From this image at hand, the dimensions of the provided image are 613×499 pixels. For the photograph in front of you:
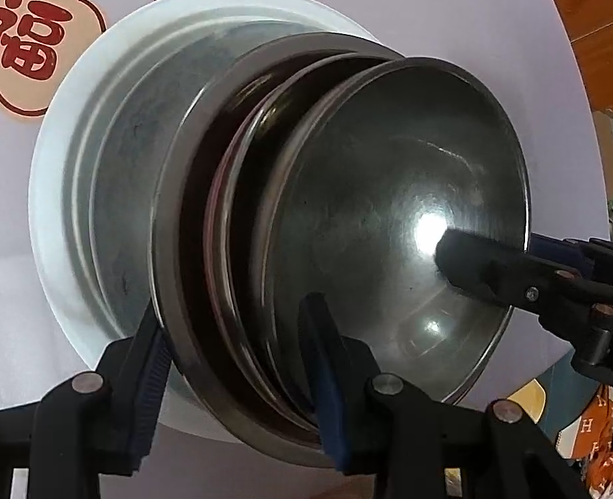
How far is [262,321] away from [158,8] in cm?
15.3

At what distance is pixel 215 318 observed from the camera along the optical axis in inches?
4.07

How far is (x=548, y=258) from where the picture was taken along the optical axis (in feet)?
0.518

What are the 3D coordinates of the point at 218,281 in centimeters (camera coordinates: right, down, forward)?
(-2.2, 0.8, 10.1)

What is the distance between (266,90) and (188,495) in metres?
0.190

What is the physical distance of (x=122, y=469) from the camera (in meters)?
0.065

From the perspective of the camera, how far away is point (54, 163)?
0.137 meters

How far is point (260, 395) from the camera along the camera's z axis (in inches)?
4.30

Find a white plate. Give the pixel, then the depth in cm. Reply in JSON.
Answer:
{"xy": [53, 165], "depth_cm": 13.7}

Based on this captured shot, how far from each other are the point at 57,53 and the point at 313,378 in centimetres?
17.9

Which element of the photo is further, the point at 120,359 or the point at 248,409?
the point at 248,409

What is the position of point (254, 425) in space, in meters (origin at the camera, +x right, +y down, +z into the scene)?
(-0.014, 0.053, 0.115)

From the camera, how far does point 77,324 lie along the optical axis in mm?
141

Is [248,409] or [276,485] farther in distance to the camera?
[276,485]

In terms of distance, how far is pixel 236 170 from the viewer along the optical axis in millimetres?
100

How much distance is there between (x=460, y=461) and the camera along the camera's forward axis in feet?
0.250

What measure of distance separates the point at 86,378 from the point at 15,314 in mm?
103

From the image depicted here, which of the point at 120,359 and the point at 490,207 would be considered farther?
the point at 490,207
